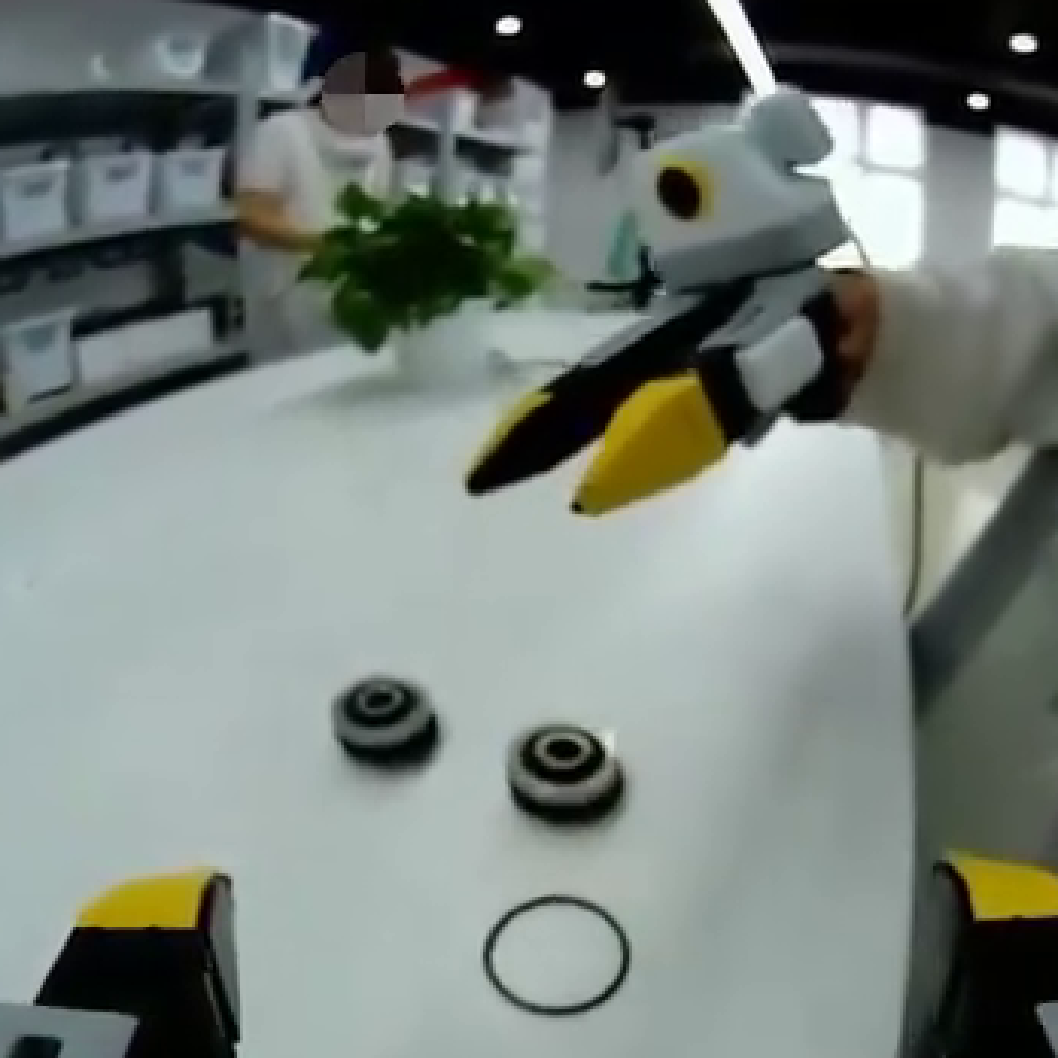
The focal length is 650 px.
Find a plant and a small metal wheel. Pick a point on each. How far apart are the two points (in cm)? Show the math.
Plant: pixel (405, 259), depth: about 75.5 cm
Small metal wheel: pixel (567, 776), depth: about 21.9 cm
Gap across the image: about 53.4 cm
Depth gap = 75.5 - 21.9 = 53.6 cm
Straight-line distance = sqrt(gap across the image^2 + depth gap^2) = sqrt(53.4^2 + 53.6^2) = 75.7 cm
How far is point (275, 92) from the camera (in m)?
1.86
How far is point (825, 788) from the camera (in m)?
0.23
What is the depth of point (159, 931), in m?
0.07
